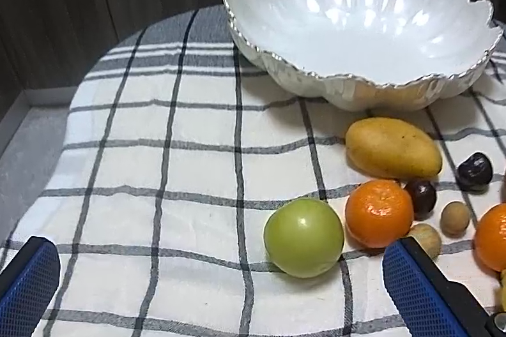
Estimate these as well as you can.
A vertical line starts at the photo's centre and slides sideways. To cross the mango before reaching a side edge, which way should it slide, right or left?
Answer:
Right.
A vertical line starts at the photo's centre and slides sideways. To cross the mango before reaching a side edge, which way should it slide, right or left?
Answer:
Right.
